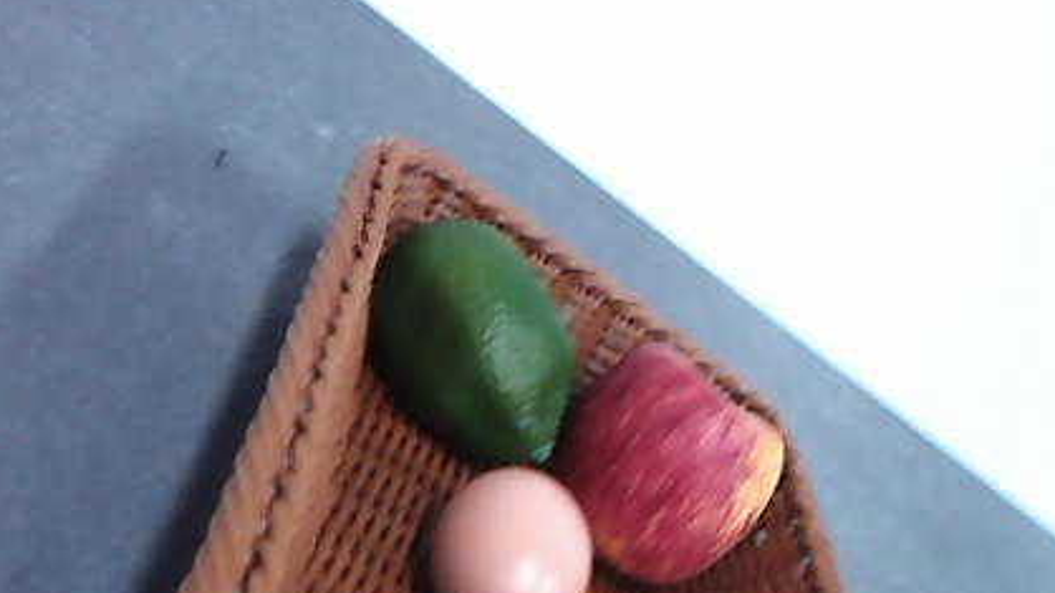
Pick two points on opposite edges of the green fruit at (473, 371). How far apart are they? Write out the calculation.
Real size: about 7.5 cm
Opposite edges: (473, 223), (473, 457)
Apparent size = 457 - 223 = 234 px
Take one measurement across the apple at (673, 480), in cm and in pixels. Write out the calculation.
Real size: about 6.8 cm
Opposite edges: (579, 406), (743, 536)
Apparent size = sqrt((743 - 579)^2 + (536 - 406)^2) = 209 px
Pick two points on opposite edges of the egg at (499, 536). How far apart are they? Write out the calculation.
Real size: about 4.3 cm
Opposite edges: (442, 514), (590, 573)
Apparent size = sqrt((590 - 442)^2 + (573 - 514)^2) = 159 px
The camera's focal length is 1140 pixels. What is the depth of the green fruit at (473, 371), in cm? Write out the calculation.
Depth = focal length * real size / apparent size = 1140 * 7.5 / 234 = 36.5 cm
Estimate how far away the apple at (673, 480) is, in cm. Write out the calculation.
Depth = focal length * real size / apparent size = 1140 * 6.8 / 209 = 37.1 cm
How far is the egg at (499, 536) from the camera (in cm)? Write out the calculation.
Depth = focal length * real size / apparent size = 1140 * 4.3 / 159 = 30.8 cm
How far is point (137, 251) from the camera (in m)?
0.35
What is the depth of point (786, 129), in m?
0.72
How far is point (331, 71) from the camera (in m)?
0.56
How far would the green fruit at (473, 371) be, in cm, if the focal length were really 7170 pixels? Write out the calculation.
Depth = focal length * real size / apparent size = 7170 * 7.5 / 234 = 229.8 cm
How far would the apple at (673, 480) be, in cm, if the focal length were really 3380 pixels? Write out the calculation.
Depth = focal length * real size / apparent size = 3380 * 6.8 / 209 = 110.0 cm
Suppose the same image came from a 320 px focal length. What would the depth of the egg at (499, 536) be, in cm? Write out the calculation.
Depth = focal length * real size / apparent size = 320 * 4.3 / 159 = 8.7 cm
